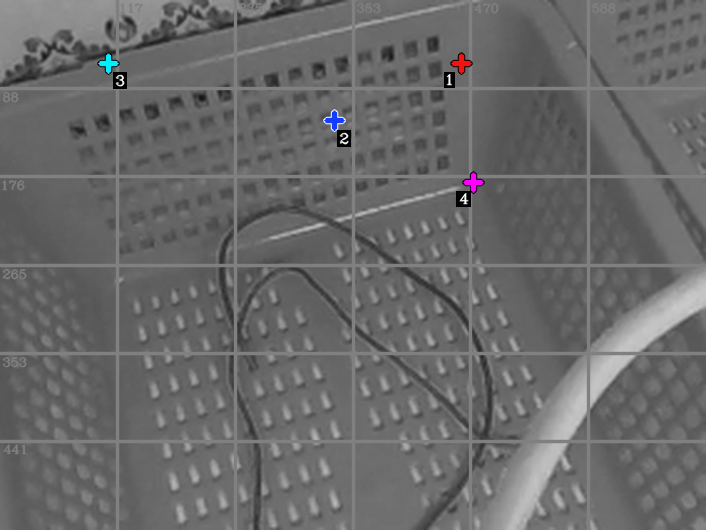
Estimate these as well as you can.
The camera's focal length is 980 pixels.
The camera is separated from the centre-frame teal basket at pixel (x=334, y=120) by 46 cm.
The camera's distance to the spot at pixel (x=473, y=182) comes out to 49 cm.
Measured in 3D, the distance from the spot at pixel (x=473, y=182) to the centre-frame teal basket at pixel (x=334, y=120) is 8 cm.
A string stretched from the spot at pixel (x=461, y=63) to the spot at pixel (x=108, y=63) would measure 15 cm.
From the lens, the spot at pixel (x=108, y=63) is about 42 cm away.
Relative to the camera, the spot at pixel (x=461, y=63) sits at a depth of 45 cm.
